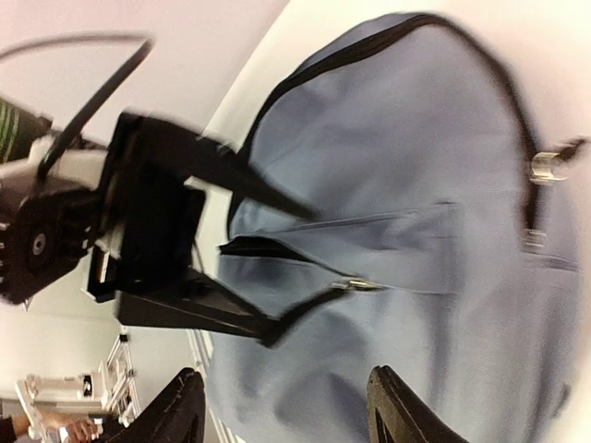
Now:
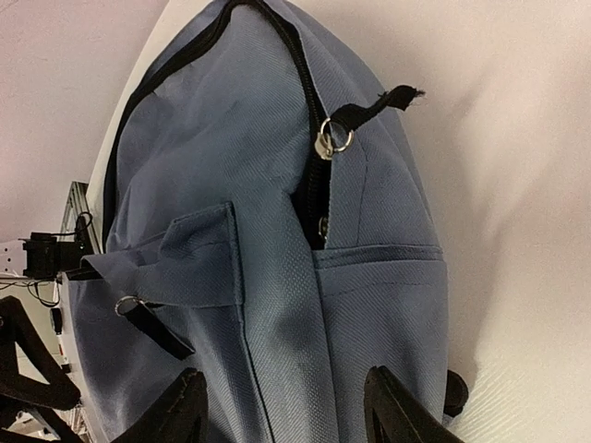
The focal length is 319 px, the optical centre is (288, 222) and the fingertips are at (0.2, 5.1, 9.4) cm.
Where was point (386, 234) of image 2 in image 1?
[561, 250]
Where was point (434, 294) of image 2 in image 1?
[576, 301]
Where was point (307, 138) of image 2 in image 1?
[523, 163]
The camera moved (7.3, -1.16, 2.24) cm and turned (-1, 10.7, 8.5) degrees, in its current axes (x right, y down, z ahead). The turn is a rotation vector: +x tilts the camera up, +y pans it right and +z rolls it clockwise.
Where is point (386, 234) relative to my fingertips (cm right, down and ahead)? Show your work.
Same point in image 1: (561, 250)
Lens distortion: too large to triangulate
Depth by eye ≈ 12.7 cm
Right of the camera = (x - centre x) · depth / focal length = (386 - 288) · 12.7 / 319 = 3.9 cm
Down from the camera = (y - centre y) · depth / focal length = (234 - 222) · 12.7 / 319 = 0.5 cm
Offset = (right, down, depth) - fingertips = (3.9, 0.5, 12.7) - (0.2, 5.1, 9.4) = (3.7, -4.6, 3.3) cm
Between the fingers? no
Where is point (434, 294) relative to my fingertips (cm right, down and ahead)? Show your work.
Same point in image 1: (576, 301)
Lens distortion: too large to triangulate
Depth by eye ≈ 13.1 cm
Right of the camera ≈ 6.6 cm
Down from the camera ≈ 3.3 cm
Offset = (right, down, depth) - fingertips = (6.6, 3.3, 13.1) - (0.2, 5.1, 9.4) = (6.4, -1.8, 3.7) cm
Between the fingers? no
